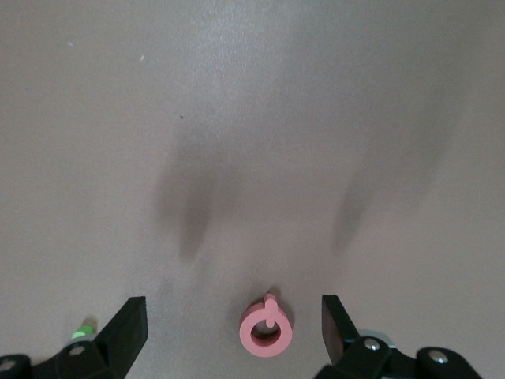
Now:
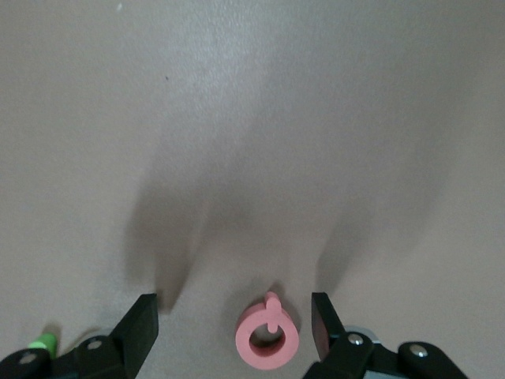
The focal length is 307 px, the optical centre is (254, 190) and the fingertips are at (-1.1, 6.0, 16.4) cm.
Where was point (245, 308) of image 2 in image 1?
[248, 307]
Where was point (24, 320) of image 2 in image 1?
[68, 314]
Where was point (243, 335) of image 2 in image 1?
[246, 329]
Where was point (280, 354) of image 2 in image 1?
[276, 344]
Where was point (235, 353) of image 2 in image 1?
[239, 343]
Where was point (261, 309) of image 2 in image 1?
[261, 308]
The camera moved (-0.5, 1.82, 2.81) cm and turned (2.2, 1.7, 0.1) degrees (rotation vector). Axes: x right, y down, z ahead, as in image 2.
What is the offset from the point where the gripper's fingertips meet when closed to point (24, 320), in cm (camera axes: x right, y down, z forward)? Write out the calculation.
Same point in image 1: (68, 314)
Lens distortion: small
Without the rotation = (68, 314) rotated by (-2.2, -1.7, -0.1) degrees = (52, 331)
Parallax in x = 52 − 24 = 28 px
Pixels from centre = 52 − 254 = -202 px
Depth = (focal length × move right − pixels from centre × move ahead) ÷ parallax = (307 × (-0.5) − (-202) × 2.81) ÷ 28 = (-153.5 − (-567.62)) ÷ 28 = 414.12 ÷ 28 = 14.8 cm
Right of the camera ≈ -11.2 cm
Down from the camera ≈ 6.4 cm
Offset = (right, down, depth) − fingertips = (-11.2, 6.4, 14.8) − (-1.1, 6.0, 16.4) = (-10.1, 0.4, -1.6) cm
If I closed now, would that point be between the fingertips? no
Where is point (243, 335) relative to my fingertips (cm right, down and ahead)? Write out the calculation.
Same point in image 1: (246, 329)
Lens distortion: small
Without the rotation = (246, 329) rotated by (-2.2, -1.7, -0.1) degrees = (237, 344)
Parallax in y = 344 − 335 = 9 px, too small to triangulate
Depth ≈ 15.2 cm
Right of the camera = (x − centre x) × depth ÷ focal length = (243 − 254) × 15.2 ÷ 307 = -0.5 cm
Down from the camera = (y − centre y) × depth ÷ focal length = (335 − 190) × 15.2 ÷ 307 = 7.2 cm
Offset = (right, down, depth) − fingertips = (-0.5, 7.2, 15.2) − (-1.1, 6.0, 16.4) = (0.6, 1.2, -1.2) cm
If I closed now, would that point be between the fingertips? maybe
